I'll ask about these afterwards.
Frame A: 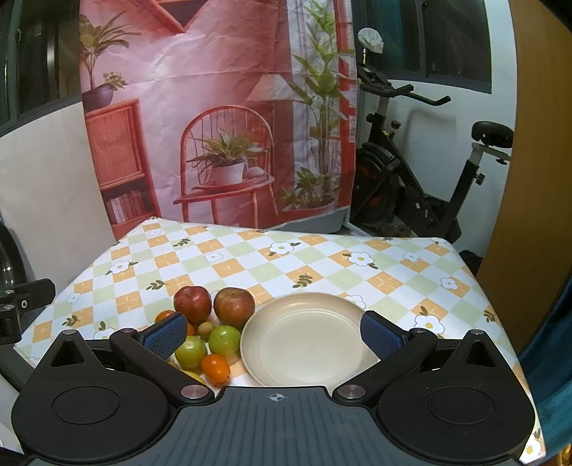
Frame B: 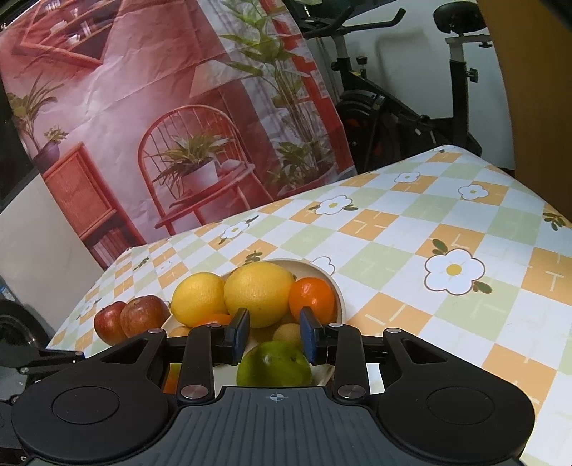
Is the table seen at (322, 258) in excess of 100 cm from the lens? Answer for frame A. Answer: No.
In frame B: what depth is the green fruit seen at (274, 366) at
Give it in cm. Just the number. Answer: 12.9
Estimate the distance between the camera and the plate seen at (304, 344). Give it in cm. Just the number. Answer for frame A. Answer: 37.5
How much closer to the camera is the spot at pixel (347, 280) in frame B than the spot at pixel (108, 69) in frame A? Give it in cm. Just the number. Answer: 39.6
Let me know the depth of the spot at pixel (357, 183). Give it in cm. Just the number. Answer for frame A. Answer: 152.0
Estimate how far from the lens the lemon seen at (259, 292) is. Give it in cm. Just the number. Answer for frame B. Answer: 20.3
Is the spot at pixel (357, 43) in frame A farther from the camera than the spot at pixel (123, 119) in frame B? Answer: Yes.
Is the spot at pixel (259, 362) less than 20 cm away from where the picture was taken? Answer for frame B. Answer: Yes.
